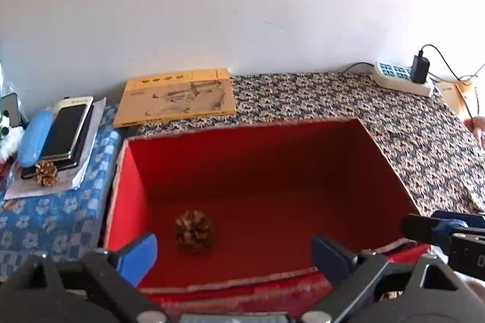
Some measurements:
If a gradient fades the image to black at its bottom edge, which of the brown pinecone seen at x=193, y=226 or the pine cone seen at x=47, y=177 would be dimmed more?
A) the brown pinecone
B) the pine cone
A

In a horizontally flipped copy of this image, which side of the pine cone would the brown pinecone be on, left or right?
A) right
B) left
B

After trading the spots of the brown pinecone and the pine cone, which way would the pine cone have moved in the picture, right or left?
A) right
B) left
A

